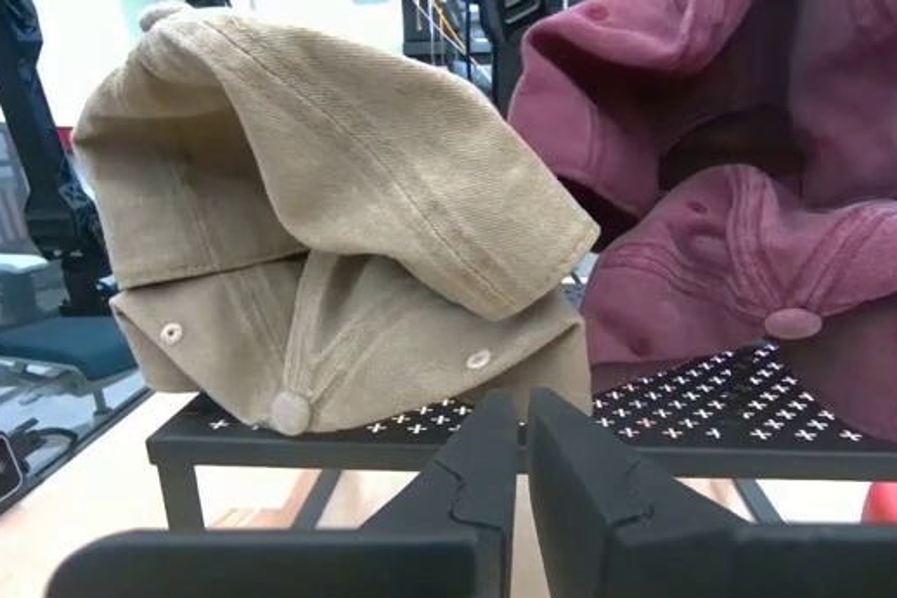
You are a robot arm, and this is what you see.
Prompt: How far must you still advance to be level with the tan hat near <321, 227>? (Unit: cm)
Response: 9.3

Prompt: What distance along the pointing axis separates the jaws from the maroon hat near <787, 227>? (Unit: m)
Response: 0.114

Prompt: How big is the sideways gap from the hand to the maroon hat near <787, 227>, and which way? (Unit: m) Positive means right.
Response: 0.108

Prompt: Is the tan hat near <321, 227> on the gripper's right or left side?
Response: left

